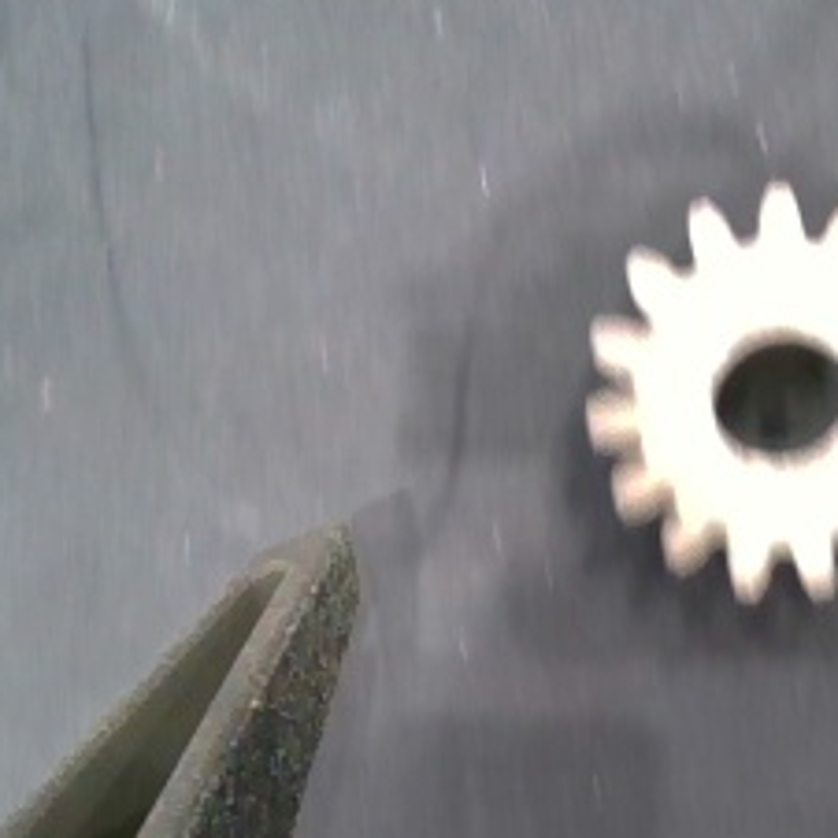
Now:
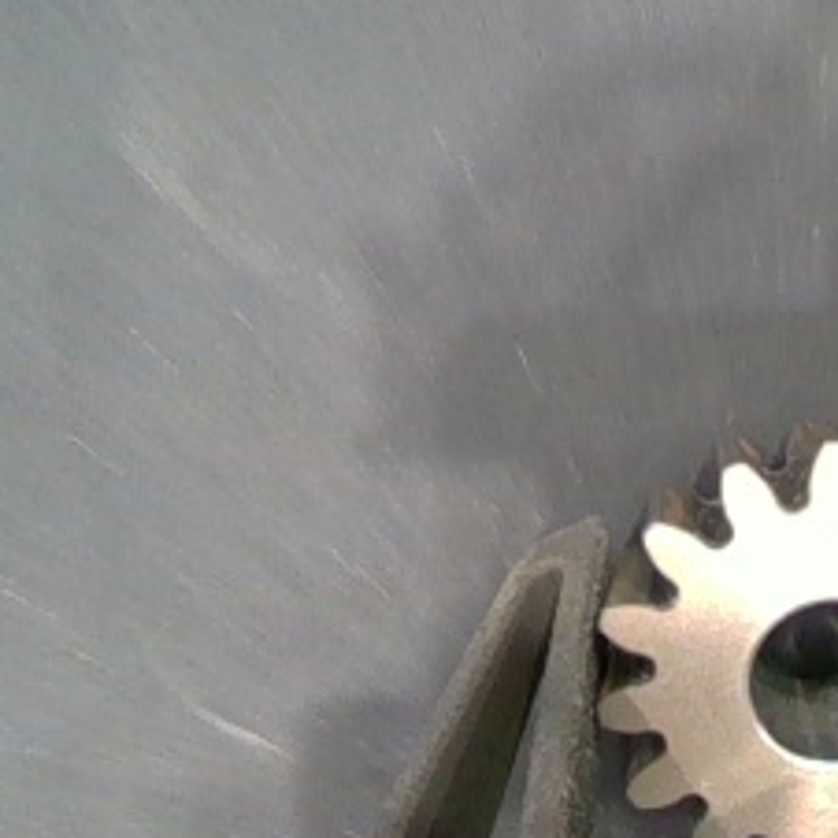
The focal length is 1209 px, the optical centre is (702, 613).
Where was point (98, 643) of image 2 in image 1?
[105, 438]
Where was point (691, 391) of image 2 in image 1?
[633, 214]
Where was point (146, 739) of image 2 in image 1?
[146, 529]
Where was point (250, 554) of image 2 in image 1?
[243, 358]
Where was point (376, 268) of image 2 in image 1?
[358, 99]
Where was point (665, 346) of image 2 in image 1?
[611, 173]
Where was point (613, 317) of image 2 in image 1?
[566, 146]
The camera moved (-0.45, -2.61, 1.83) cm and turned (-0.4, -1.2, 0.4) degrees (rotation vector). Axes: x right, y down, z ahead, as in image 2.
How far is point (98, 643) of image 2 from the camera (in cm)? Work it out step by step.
Same point in image 1: (105, 438)
Lens distortion: small
Without the rotation = (105, 438) rotated by (0.4, 1.2, -0.4) degrees = (134, 435)
Disparity in y = 435 − 643 = -208 px
Pixels from centre = 435 − 613 = -178 px
Depth = (focal length × move down − pixels from centre × move ahead) ÷ disparity = (1209 × (-2.61) − (-178) × 1.83) ÷ (-208) = (-3155.49 − (-325.74)) ÷ (-208) = -2829.75 ÷ (-208) = 13.6 cm
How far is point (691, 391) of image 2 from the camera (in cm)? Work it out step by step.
Same point in image 1: (633, 214)
Lens distortion: small
Without the rotation = (633, 214) rotated by (0.4, 1.2, -0.4) degrees = (655, 205)
Disparity in y = 205 − 391 = -186 px
Pixels from centre = 205 − 613 = -408 px
Depth = (focal length × move down − pixels from centre × move ahead) ÷ disparity = (1209 × (-2.61) − (-408) × 1.83) ÷ (-186) = (-3155.49 − (-746.64)) ÷ (-186) = -2408.85 ÷ (-186) = 13.0 cm
